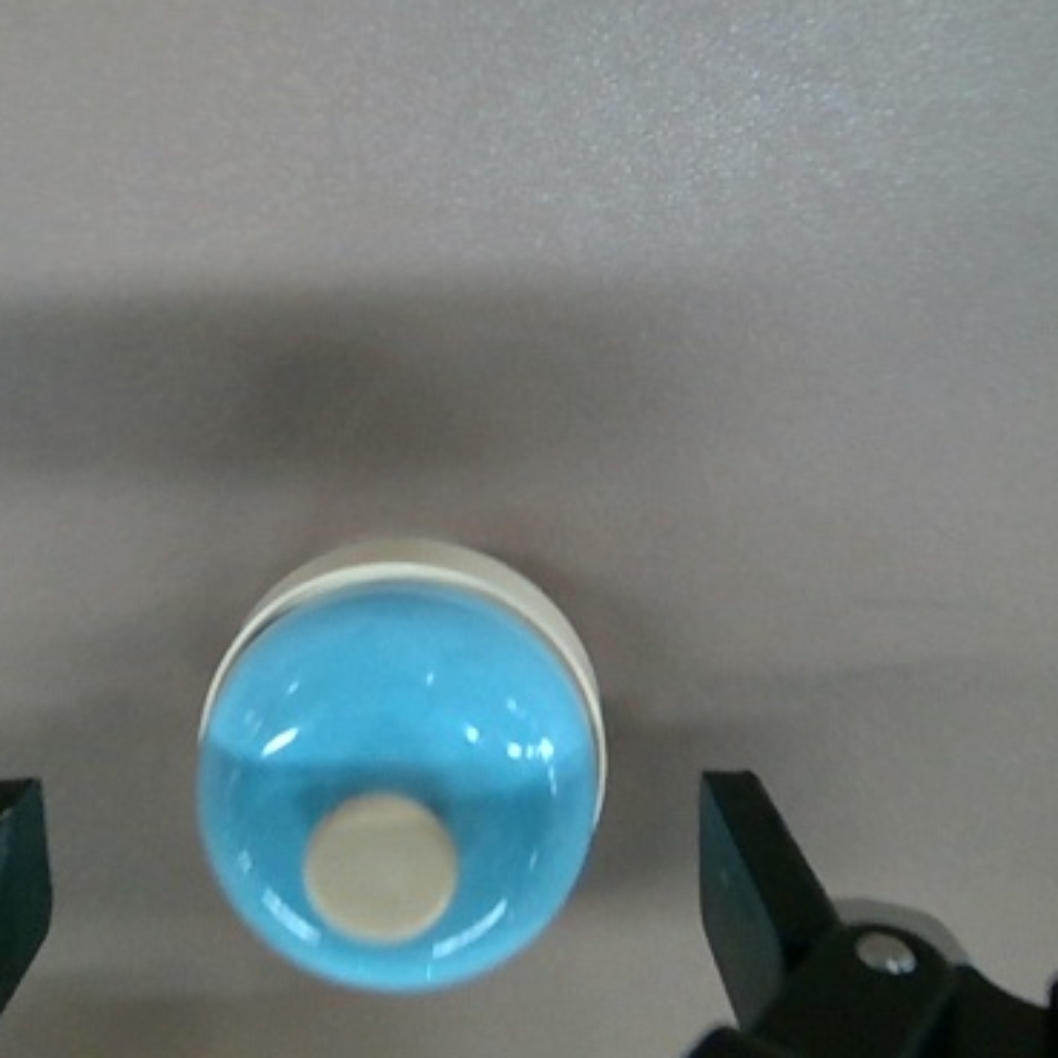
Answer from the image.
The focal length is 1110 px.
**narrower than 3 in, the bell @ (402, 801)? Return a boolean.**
true

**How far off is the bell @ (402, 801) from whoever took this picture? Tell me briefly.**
The bell @ (402, 801) has a depth from the camera of 139 mm.

